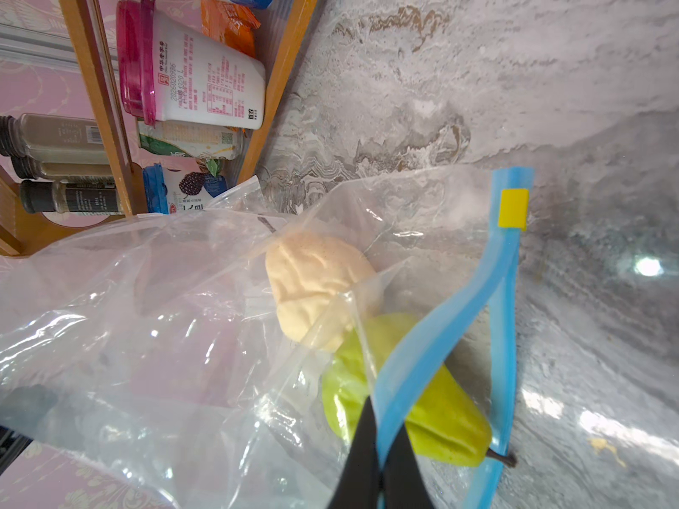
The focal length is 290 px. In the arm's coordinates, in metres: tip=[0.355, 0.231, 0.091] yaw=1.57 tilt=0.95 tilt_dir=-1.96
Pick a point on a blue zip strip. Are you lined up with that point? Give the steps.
Blue zip strip: pixel (506, 309)
Spot straight below the gripper: (503, 344)
Error right in the image ~ 0.001 m
Error up in the image ~ 0.018 m
Image right, in the arm's axes = (cos(yaw), sin(yaw)) = (cos(1.57), sin(1.57)) = (0.001, 1.000)
Image up, in the arm's axes = (-sin(yaw), cos(yaw)) = (-1.000, 0.001)
Move = error right * image right + error up * image up = 0.001 * (0.001, 1.000) + 0.018 * (-1.000, 0.001) = (-0.018, 0.001) m
Goal = tip + move = (0.355, 0.231) + (-0.018, 0.001) = (0.337, 0.232) m
Length of the move = sqrt((-0.018)**2 + 0.001**2) = 0.018 m
Lined up (within 0.02 m)? 0.018 < 0.02, so yes
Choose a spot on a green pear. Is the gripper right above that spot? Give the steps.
Green pear: pixel (441, 419)
Spot straight below the gripper: (503, 344)
Error right in the image ~ -0.011 m
Error up in the image ~ -0.030 m
Image right, in the arm's axes = (cos(yaw), sin(yaw)) = (cos(1.57), sin(1.57)) = (0.001, 1.000)
Image up, in the arm's axes = (-sin(yaw), cos(yaw)) = (-1.000, 0.001)
Move = error right * image right + error up * image up = -0.011 * (0.001, 1.000) + (-0.030) * (-1.000, 0.001) = (0.030, -0.011) m
Goal = tip + move = (0.355, 0.231) + (0.030, -0.011) = (0.385, 0.220) m
Length of the move = sqrt(0.030**2 + (-0.011)**2) = 0.032 m
Lined up (within 0.02 m)? 0.032 >= 0.02, so no
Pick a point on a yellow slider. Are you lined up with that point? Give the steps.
Yellow slider: pixel (512, 208)
Spot straight below the gripper: (503, 344)
Error right in the image ~ 0.009 m
Error up in the image ~ 0.063 m
Image right, in the arm's axes = (cos(yaw), sin(yaw)) = (cos(1.57), sin(1.57)) = (0.001, 1.000)
Image up, in the arm's axes = (-sin(yaw), cos(yaw)) = (-1.000, 0.001)
Move = error right * image right + error up * image up = 0.009 * (0.001, 1.000) + 0.063 * (-1.000, 0.001) = (-0.063, 0.009) m
Goal = tip + move = (0.355, 0.231) + (-0.063, 0.009) = (0.292, 0.240) m
Length of the move = sqrt((-0.063)**2 + 0.009**2) = 0.064 m
Lined up (within 0.02 m)? 0.064 >= 0.02, so no
